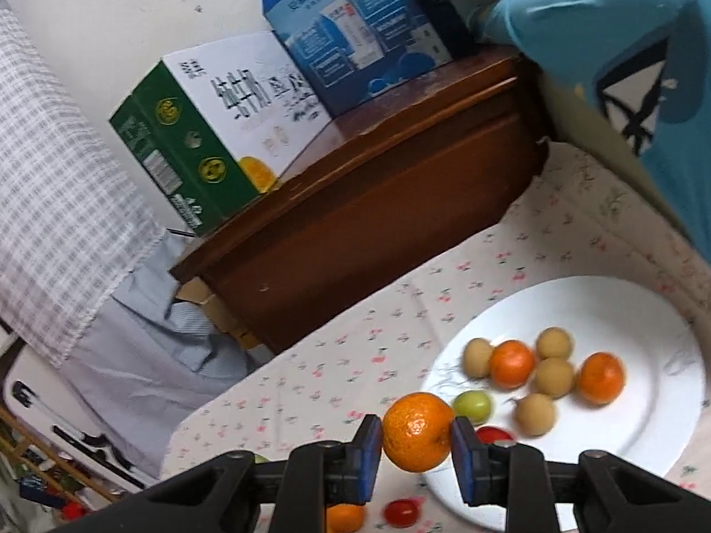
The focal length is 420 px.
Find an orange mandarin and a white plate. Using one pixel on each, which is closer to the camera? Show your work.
Orange mandarin: pixel (418, 431), depth ≈ 14.4 cm
White plate: pixel (664, 399), depth ≈ 21.4 cm
Comparison: 14.4 < 21.4
Closer to the camera: orange mandarin
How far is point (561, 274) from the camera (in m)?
0.350
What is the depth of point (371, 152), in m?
0.386
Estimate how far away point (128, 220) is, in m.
0.623
